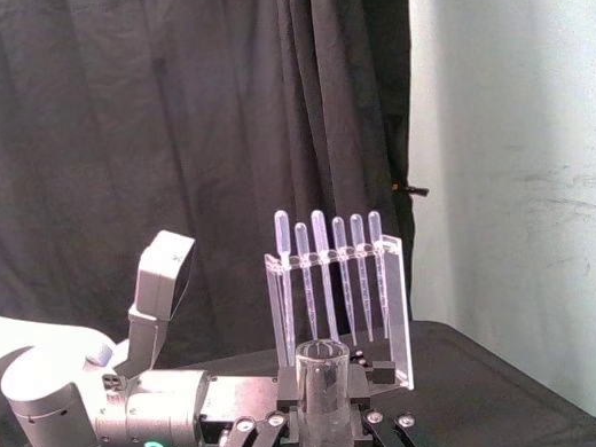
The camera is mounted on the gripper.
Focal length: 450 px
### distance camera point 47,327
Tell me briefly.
From the lens, point 47,327 is about 40.2 centimetres away.

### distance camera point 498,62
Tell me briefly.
From the lens, point 498,62 is about 93.3 centimetres away.

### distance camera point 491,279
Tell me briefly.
From the lens, point 491,279 is about 108.5 centimetres away.

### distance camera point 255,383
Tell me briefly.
From the lens, point 255,383 is about 35.0 centimetres away.

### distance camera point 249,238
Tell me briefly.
From the lens, point 249,238 is about 119.2 centimetres away.

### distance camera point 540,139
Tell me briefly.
From the lens, point 540,139 is about 84.9 centimetres away.

